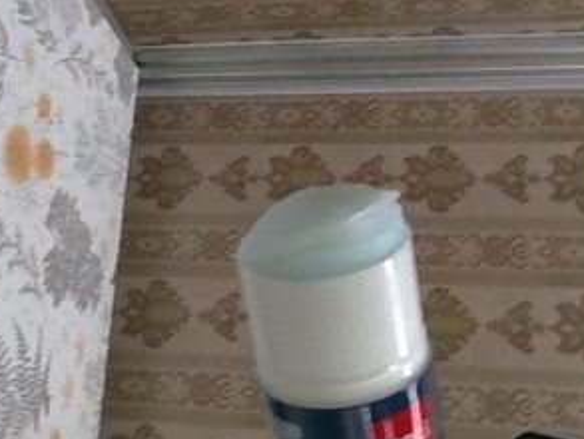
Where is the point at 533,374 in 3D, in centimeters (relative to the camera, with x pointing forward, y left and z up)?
(70.7, -21.4, -13.8)

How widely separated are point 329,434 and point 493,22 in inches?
27.65

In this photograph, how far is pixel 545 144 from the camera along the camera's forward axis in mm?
767

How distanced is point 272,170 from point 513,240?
24.2 cm

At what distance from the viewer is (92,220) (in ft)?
2.13

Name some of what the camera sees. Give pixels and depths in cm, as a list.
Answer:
- uncapped glue stick (349,404): 10.1 cm

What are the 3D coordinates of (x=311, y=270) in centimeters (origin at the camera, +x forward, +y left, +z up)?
(9.7, -0.2, -0.6)

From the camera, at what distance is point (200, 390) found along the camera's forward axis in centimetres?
73.3

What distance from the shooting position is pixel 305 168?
788mm

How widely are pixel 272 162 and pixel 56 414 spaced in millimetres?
337

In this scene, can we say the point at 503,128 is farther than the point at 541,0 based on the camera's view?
Yes

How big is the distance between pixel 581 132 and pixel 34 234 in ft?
1.71

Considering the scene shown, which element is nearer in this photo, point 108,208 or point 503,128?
point 108,208

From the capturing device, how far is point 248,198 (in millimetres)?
785

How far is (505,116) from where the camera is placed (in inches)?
30.69

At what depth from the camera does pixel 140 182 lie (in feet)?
2.64

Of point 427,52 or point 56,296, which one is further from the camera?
point 427,52

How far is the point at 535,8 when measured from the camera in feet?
2.37
